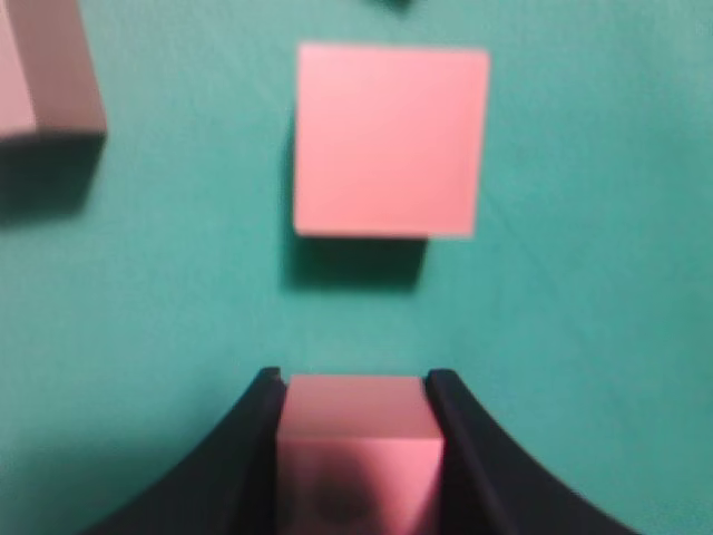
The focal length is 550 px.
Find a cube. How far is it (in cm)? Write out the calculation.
Pixel: (360, 439)
Edges: (277, 455), (441, 455)
Size in the image = 441 - 277 = 164 px
True size ~ 2.8 cm
Depth = focal length * true size / size in the image = 550 * 2.8 / 164 = 9.4 cm
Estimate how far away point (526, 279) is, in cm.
12.7
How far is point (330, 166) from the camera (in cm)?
9.0
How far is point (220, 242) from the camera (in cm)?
12.0
